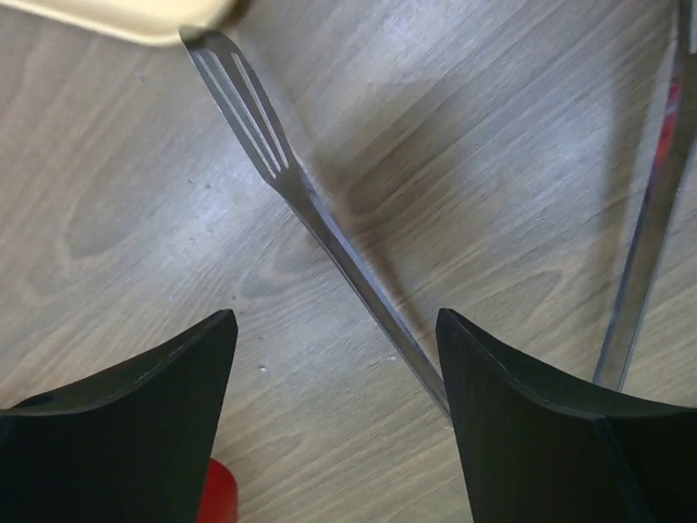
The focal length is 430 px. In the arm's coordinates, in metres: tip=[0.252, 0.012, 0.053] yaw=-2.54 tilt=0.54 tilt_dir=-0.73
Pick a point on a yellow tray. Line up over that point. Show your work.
Yellow tray: pixel (150, 22)
Spot straight below the gripper: (351, 276)
Gap right in the image ≈ -0.074 m
Gap up in the image ≈ 0.101 m
Image right, in the arm's axes = (cos(yaw), sin(yaw)) = (cos(-2.54), sin(-2.54)) = (-0.824, -0.566)
Image up, in the arm's axes = (-sin(yaw), cos(yaw)) = (0.566, -0.824)
Move = gap right · image right + gap up · image up = -0.074 · (-0.824, -0.566) + 0.101 · (0.566, -0.824) = (0.118, -0.041) m
Target = tip + move = (0.252, 0.012) + (0.118, -0.041) = (0.370, -0.029) m
Length of the move = √(0.118² + (-0.041)²) = 0.125 m
Lined up before moving (within 0.02 m)? 0.125 ≥ 0.02, so no
